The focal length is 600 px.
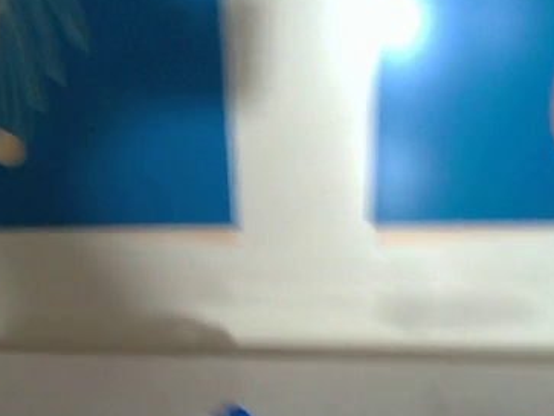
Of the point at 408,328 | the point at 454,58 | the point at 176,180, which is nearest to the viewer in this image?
the point at 454,58

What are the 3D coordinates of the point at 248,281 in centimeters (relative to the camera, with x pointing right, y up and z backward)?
(-3.0, -7.3, -60.0)

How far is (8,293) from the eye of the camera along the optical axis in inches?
24.26

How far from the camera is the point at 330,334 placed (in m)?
0.616

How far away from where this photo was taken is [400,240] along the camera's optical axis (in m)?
0.579

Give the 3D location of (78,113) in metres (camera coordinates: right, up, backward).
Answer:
(-0.186, 0.089, -0.548)

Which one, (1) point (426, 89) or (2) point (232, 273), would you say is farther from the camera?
(2) point (232, 273)

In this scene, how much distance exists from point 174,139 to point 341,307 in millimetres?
232

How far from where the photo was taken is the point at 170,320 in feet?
2.029

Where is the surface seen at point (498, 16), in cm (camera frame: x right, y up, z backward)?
(17.4, 15.3, -51.2)

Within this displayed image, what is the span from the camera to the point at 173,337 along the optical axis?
0.625 m

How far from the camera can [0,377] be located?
56.2 centimetres

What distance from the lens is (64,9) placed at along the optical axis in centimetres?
51.8

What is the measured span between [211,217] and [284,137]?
104 millimetres

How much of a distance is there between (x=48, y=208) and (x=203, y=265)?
0.168 metres

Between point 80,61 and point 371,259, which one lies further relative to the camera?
point 371,259

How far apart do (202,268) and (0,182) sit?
0.222 m

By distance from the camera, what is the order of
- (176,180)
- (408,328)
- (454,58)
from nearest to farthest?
(454,58) → (176,180) → (408,328)

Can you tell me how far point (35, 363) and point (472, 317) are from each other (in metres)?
0.438

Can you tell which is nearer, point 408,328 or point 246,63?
point 246,63

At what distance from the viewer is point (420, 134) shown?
0.545 metres

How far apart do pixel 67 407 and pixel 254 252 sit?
0.747ft

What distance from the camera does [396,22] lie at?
1.689 ft
